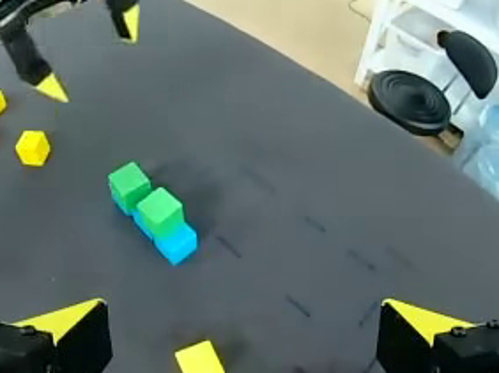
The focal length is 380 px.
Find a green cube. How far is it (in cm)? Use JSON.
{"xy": [161, 213], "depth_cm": 31.6}
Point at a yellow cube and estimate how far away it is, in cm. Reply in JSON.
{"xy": [200, 365], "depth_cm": 26.3}
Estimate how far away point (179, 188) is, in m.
0.406
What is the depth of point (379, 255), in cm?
37.3
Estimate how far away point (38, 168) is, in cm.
40.3
